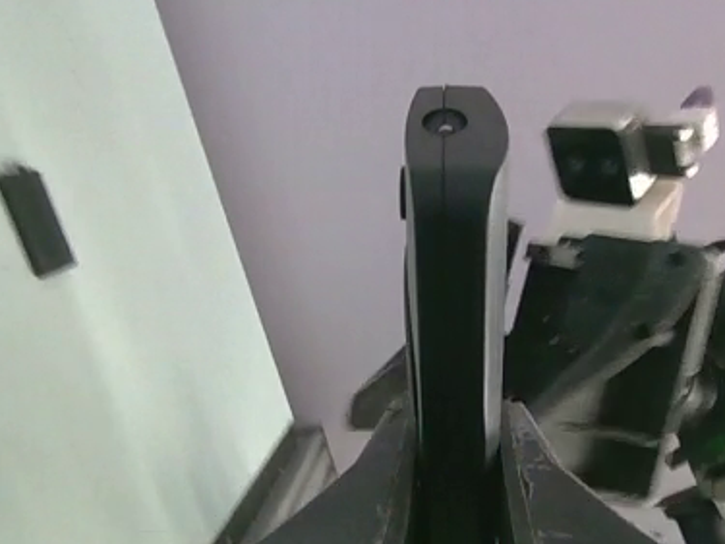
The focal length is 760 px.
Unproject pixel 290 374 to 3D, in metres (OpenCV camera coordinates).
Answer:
(-0.077, 0.114, 0.859)

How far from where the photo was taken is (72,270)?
463mm

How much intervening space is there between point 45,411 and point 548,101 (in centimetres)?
57.6

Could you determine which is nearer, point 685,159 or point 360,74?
point 685,159

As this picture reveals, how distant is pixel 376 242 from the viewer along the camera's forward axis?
826 millimetres

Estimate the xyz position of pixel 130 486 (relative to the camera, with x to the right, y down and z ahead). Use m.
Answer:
(-0.131, 0.123, 0.452)

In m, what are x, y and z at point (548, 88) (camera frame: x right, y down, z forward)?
(0.195, -0.193, 0.778)

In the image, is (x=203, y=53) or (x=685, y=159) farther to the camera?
(x=203, y=53)

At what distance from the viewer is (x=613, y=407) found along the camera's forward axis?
0.269 metres

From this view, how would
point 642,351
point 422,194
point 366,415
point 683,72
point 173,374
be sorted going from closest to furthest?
1. point 422,194
2. point 642,351
3. point 366,415
4. point 173,374
5. point 683,72

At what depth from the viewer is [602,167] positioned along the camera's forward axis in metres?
0.312

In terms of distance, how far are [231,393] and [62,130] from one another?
25.1 centimetres

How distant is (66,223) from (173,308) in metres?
0.130

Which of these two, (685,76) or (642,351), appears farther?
(685,76)

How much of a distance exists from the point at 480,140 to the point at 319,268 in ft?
2.454

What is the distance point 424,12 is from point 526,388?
610 mm

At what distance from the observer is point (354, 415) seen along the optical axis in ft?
0.982

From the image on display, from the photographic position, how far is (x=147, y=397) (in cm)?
50.5

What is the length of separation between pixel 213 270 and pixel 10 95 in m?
0.267

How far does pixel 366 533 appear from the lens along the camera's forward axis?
83 millimetres

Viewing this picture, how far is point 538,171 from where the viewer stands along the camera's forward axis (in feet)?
2.597

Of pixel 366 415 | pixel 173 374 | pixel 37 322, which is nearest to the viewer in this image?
pixel 366 415

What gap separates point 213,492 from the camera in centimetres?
55.6
